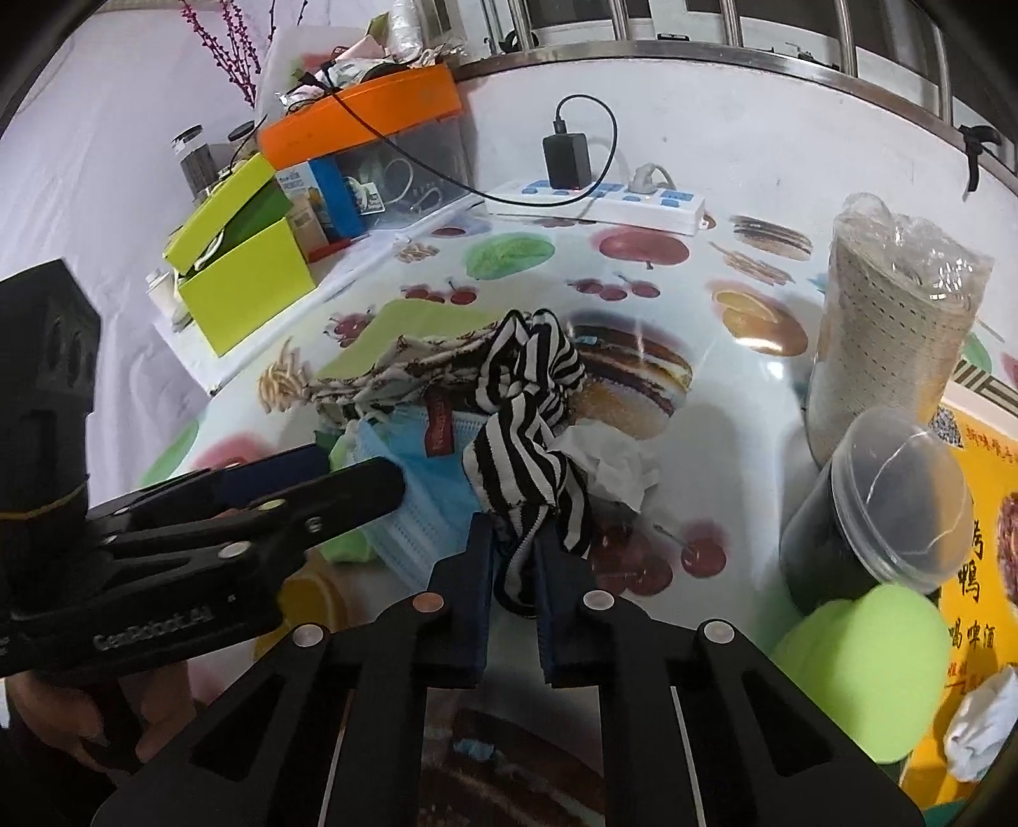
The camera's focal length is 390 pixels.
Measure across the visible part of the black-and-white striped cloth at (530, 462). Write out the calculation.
Actual span ≈ 3.7 cm
Edges: (463, 466), (572, 461)
Span in pixels = √((572 − 463)² + (466 − 461)²) = 109 px
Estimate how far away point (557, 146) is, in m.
0.34
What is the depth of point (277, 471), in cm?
15.5
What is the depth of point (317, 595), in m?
0.15
